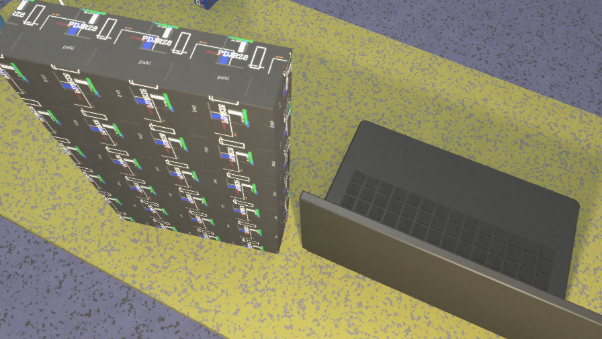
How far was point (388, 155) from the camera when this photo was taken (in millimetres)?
617

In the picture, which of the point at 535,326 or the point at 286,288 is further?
the point at 286,288

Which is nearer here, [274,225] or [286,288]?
[274,225]

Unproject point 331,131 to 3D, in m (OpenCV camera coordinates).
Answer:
(0.043, -0.054, 0.646)

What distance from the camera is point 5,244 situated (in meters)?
1.30

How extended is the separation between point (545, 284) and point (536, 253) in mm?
39

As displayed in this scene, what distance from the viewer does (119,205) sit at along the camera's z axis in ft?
1.73

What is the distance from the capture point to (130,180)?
453 millimetres

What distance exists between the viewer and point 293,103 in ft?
2.19

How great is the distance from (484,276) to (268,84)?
0.727 feet

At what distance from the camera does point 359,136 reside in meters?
0.63

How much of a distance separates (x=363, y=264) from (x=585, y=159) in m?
0.38

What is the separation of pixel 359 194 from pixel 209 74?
32.7 centimetres

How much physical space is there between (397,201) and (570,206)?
0.23 meters

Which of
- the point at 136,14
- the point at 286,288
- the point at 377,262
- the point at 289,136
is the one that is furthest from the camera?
the point at 136,14

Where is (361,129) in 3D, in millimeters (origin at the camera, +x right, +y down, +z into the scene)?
(84, -56, 635)

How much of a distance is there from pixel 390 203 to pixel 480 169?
0.14 meters

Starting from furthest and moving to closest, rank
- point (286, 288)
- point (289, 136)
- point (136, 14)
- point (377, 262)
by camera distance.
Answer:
1. point (136, 14)
2. point (286, 288)
3. point (377, 262)
4. point (289, 136)

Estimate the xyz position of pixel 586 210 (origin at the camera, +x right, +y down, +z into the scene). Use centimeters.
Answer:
(37.7, 5.4, 60.1)

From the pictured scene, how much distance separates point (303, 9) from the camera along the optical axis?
760mm

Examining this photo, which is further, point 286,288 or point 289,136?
point 286,288

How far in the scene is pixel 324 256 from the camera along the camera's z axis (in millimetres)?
546

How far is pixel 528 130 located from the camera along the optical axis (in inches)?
25.91
